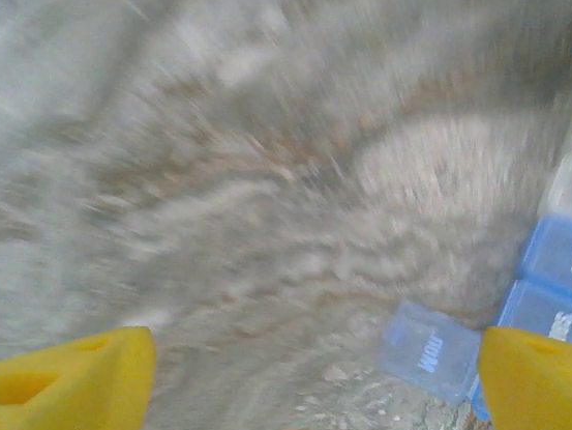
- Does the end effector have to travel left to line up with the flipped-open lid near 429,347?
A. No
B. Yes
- A
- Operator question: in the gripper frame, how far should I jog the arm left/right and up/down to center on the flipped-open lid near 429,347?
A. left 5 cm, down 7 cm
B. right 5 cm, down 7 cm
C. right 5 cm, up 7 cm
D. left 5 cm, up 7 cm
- B
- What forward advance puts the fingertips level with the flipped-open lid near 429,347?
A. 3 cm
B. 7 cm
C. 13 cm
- B
